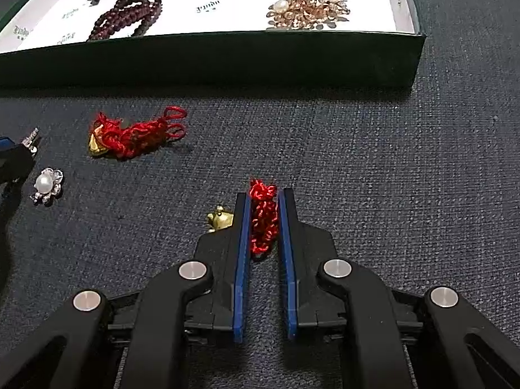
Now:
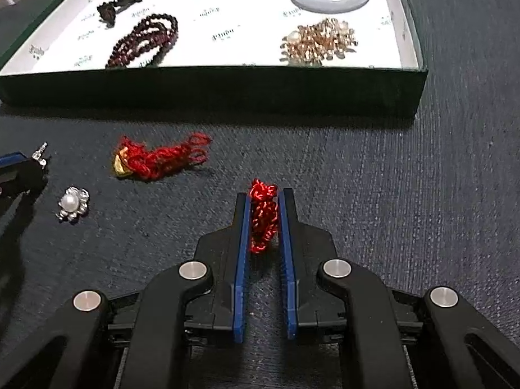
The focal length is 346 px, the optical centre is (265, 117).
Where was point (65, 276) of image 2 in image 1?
[39, 262]
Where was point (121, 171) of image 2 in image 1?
[96, 150]
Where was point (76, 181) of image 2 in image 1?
[54, 162]
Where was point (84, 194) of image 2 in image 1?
[58, 174]
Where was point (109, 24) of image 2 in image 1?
[94, 1]
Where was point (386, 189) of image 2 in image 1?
[379, 167]
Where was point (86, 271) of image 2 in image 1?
[59, 257]
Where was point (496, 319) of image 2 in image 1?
[501, 314]
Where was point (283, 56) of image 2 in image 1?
[270, 26]
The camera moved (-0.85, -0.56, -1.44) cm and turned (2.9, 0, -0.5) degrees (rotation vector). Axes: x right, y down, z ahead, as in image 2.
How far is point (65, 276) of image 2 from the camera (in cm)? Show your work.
Same point in image 1: (39, 262)
Lens distortion: too large to triangulate
Depth by eye ≈ 13.9 cm
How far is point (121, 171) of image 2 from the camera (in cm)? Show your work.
Same point in image 1: (96, 150)
Lens distortion: too large to triangulate
Depth by eye ≈ 17.5 cm
